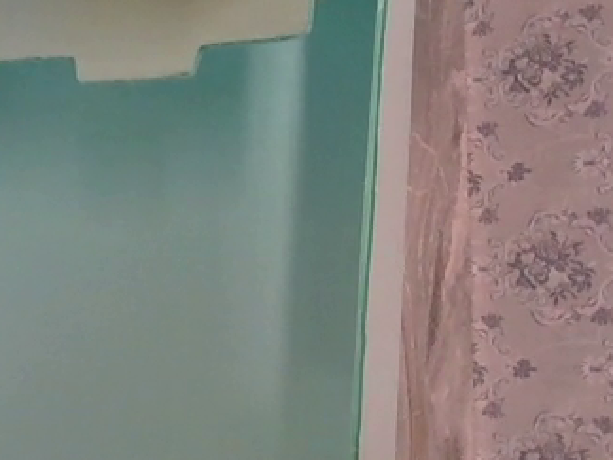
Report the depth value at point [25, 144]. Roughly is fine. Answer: Point [25, 144] sits about 6 in away.
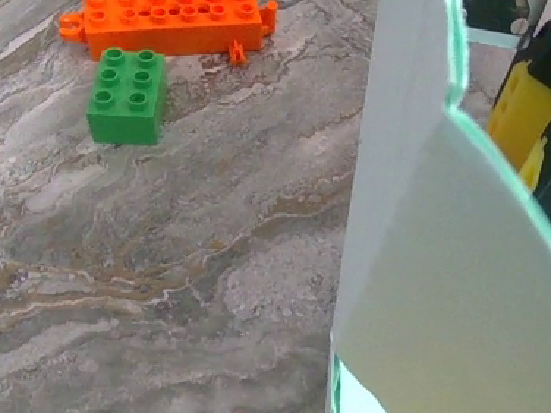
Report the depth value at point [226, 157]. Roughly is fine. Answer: Point [226, 157] sits about 12 in away.
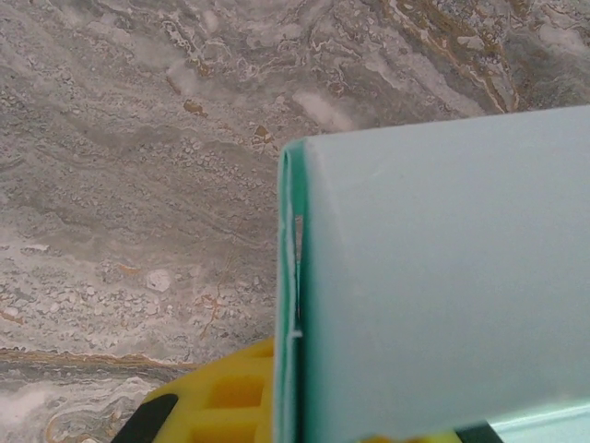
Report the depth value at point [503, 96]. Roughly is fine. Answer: Point [503, 96] sits about 8 in away.
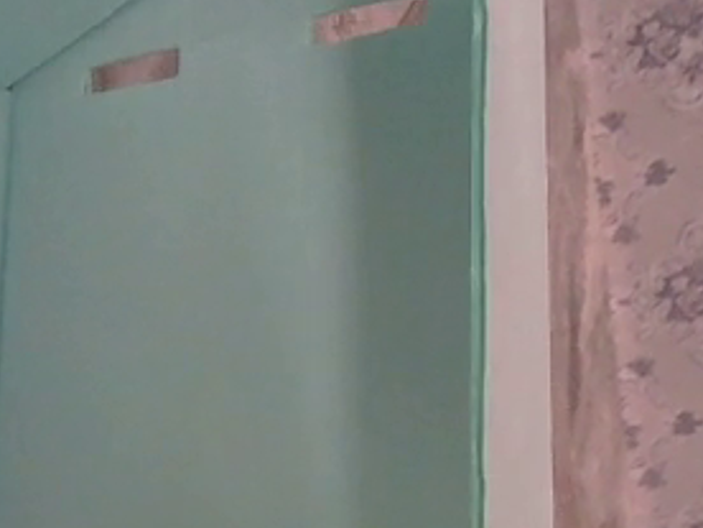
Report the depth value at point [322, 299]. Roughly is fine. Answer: Point [322, 299] sits about 6 in away.
